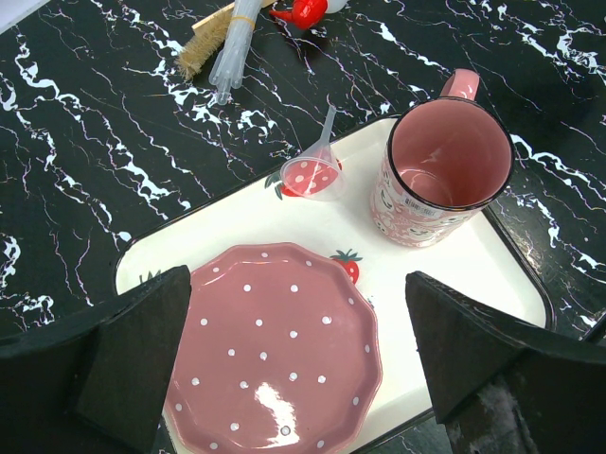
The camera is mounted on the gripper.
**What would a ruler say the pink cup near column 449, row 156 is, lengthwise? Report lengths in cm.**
12.7

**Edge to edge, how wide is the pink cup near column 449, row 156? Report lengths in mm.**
84

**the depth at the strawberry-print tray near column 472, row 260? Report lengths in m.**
0.345

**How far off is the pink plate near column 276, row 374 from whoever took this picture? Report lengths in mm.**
323

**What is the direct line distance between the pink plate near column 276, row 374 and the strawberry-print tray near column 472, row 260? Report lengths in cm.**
20.7

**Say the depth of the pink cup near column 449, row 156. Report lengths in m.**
0.313

